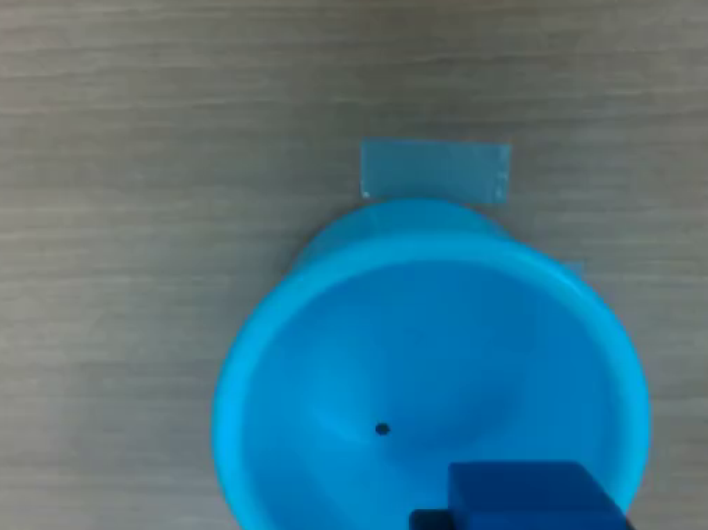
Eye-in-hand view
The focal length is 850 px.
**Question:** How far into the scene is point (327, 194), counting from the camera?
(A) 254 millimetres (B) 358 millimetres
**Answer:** (A)

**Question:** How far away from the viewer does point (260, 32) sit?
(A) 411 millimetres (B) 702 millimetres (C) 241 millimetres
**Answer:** (C)

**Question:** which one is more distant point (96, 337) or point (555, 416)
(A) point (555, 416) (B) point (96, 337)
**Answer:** (B)

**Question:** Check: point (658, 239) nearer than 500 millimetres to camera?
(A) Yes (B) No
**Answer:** (A)

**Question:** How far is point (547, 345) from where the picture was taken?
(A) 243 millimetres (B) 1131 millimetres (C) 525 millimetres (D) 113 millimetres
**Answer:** (A)

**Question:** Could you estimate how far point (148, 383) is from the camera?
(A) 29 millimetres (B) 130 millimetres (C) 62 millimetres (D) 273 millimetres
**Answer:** (D)

